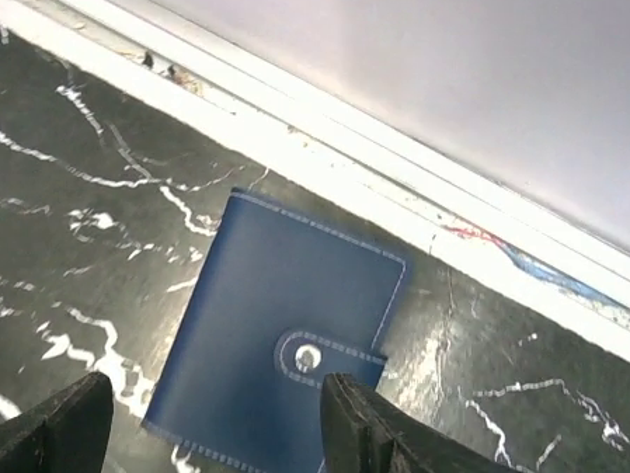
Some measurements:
Query: How wide does the navy card holder measure?
[A] 8.0 cm
[B] 1.7 cm
[C] 3.7 cm
[D] 17.3 cm
Result: A
Query: How far away does the navy card holder sit from the point where this was shot?
[A] 21.4 cm
[B] 42.4 cm
Result: A
